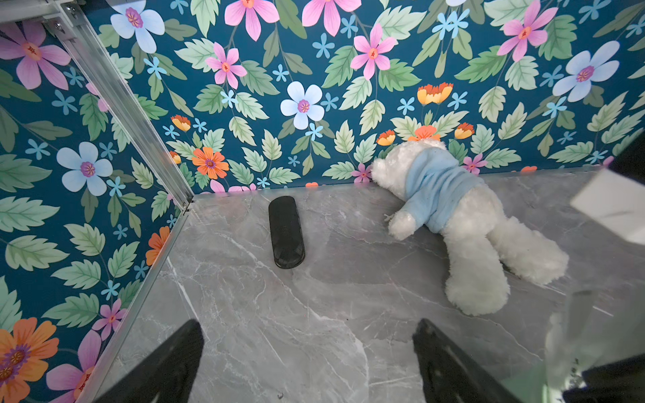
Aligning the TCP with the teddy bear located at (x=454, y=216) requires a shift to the right.
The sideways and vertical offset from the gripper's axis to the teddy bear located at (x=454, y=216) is 22.1 cm to the right and 8.7 cm down.
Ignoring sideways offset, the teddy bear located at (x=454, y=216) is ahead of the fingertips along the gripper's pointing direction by 24.0 cm.
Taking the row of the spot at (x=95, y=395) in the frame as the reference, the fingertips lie above it.
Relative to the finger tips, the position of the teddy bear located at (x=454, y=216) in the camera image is higher.
